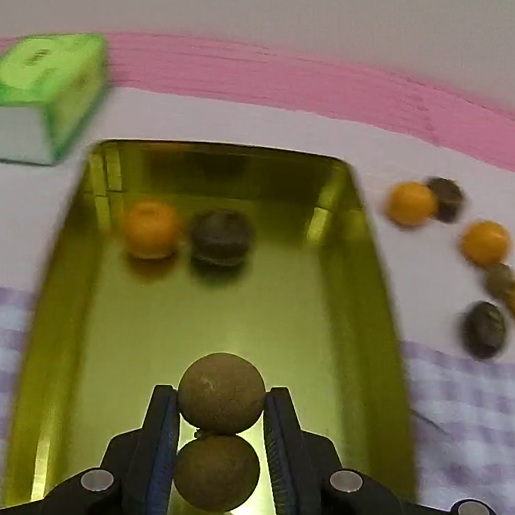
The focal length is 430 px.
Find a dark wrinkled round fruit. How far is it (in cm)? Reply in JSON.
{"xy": [219, 238], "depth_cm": 28.9}
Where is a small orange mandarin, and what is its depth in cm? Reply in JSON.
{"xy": [152, 229], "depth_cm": 28.6}
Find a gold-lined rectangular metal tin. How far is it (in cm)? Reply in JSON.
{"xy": [378, 304], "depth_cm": 25.0}
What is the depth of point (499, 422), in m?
0.243
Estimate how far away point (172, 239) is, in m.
0.294
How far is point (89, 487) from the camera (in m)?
0.076
